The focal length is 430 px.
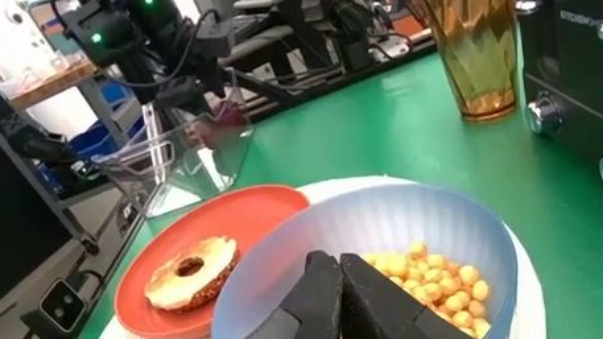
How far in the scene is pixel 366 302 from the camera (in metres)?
0.077

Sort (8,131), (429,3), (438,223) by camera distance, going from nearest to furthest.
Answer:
(438,223), (429,3), (8,131)

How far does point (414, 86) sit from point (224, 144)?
301 mm

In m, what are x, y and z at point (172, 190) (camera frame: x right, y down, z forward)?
(-0.190, 0.032, 0.633)

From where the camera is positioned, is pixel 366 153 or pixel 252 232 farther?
pixel 366 153

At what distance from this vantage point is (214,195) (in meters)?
0.607

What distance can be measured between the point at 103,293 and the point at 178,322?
172 mm

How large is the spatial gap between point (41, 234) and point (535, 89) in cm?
307.4

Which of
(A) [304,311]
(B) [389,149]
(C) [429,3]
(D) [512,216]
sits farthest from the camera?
(B) [389,149]

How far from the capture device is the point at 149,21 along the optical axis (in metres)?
0.589

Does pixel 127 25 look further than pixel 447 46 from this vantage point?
Yes

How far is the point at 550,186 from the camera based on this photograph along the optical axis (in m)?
0.352

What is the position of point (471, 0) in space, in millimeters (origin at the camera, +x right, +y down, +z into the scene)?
(160, -158, 415)

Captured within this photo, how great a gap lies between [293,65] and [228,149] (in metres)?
0.708

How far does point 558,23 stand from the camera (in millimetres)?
319

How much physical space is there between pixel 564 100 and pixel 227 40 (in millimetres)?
436

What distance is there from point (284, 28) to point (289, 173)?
2.777 feet

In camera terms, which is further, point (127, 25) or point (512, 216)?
point (127, 25)

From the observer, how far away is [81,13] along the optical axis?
0.562m

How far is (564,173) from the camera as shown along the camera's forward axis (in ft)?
1.174

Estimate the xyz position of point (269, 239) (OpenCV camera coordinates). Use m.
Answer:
(-0.023, 0.051, 0.308)

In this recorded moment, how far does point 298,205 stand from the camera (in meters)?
0.432

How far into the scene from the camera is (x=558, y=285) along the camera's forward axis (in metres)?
0.268
